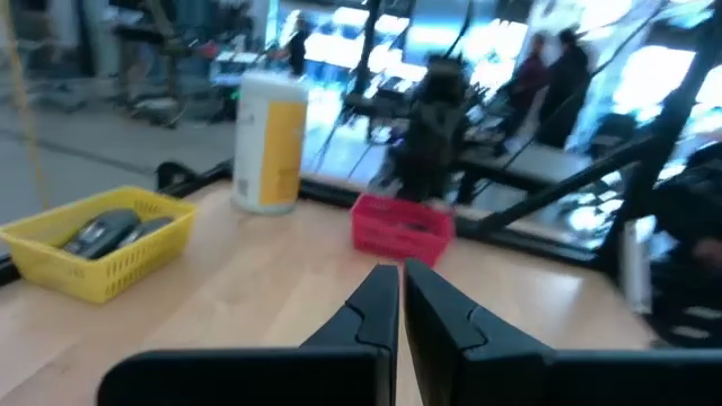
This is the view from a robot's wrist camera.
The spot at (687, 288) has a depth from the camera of 60.8 cm.
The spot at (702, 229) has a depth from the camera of 64.0 cm.
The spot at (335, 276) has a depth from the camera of 47.7 cm.
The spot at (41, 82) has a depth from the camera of 360.0 cm.
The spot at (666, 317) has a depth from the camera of 63.1 cm.
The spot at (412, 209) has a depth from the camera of 61.1 cm.
